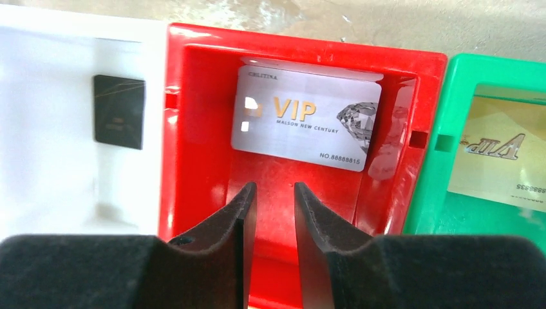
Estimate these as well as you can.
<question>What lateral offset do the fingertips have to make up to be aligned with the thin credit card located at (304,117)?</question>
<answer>Right by 0.018 metres</answer>
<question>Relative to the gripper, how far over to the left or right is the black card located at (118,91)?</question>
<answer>Left by 0.127 metres</answer>
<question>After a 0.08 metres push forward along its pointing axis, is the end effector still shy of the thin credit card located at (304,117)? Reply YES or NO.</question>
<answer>NO</answer>
